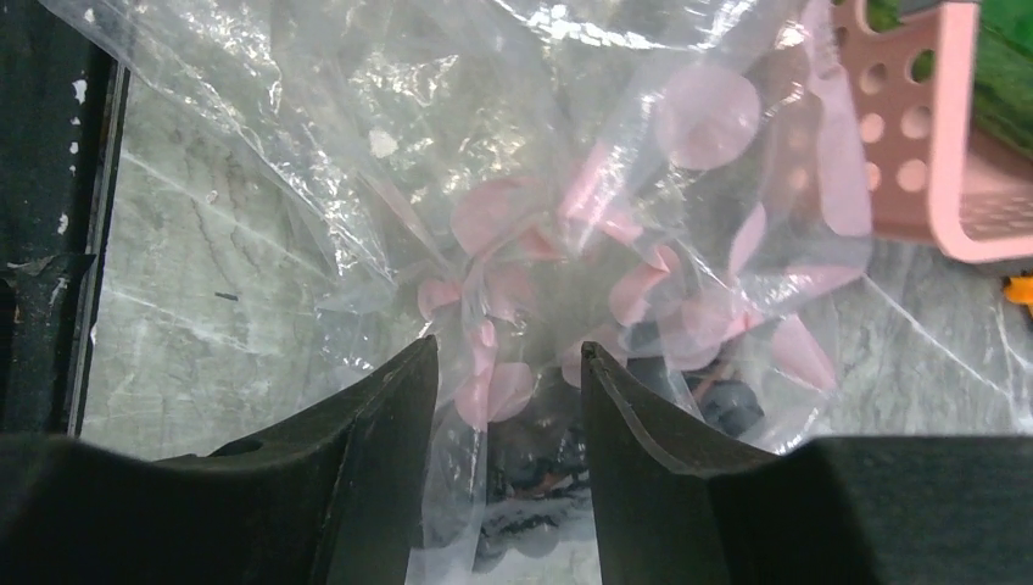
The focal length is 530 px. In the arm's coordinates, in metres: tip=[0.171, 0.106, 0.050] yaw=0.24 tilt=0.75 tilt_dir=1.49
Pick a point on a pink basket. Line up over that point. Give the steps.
Pink basket: pixel (948, 182)
Going straight down, the gripper lands at: (492, 340)
Offset right in the picture ~ 0.111 m
Offset up in the picture ~ 0.048 m
Picture right, in the arm's axes = (cos(yaw), sin(yaw)) = (cos(0.24), sin(0.24)) = (0.971, 0.238)
Picture up, in the arm's axes = (-sin(yaw), cos(yaw)) = (-0.238, 0.971)
Move = offset right * picture right + offset up * picture up = 0.111 * (0.971, 0.238) + 0.048 * (-0.238, 0.971) = (0.096, 0.073) m
Target = tip + move = (0.171, 0.106) + (0.096, 0.073) = (0.267, 0.179) m
Distance to move = sqrt(0.096**2 + 0.073**2) = 0.121 m
Lined up to begin with (within 0.02 m)? 0.121 >= 0.02, so no
